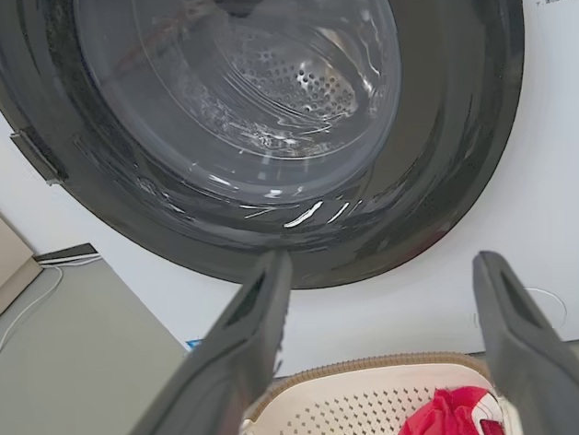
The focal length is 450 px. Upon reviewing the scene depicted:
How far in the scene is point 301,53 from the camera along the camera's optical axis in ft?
1.399

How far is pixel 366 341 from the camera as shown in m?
0.620

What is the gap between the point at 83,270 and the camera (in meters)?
1.426

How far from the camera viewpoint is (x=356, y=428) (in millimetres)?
558

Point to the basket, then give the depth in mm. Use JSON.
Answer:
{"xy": [339, 428], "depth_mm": 564}

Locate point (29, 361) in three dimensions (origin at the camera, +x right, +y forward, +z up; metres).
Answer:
(-0.585, 1.172, -0.328)

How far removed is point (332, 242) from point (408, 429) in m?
0.223

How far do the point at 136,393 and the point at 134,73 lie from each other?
2.082 ft

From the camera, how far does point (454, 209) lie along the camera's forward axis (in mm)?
405

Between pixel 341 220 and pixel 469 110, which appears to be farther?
pixel 341 220

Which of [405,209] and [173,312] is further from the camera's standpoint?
[173,312]

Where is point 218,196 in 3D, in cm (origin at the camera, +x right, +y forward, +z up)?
(-7.4, 51.6, 2.3)

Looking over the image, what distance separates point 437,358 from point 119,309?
881 mm

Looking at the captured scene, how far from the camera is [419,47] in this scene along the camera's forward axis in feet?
1.096

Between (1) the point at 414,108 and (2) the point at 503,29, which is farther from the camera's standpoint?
(1) the point at 414,108

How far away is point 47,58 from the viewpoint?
1.476 ft

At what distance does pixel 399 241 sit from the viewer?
0.450 metres

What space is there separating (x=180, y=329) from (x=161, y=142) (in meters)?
0.316
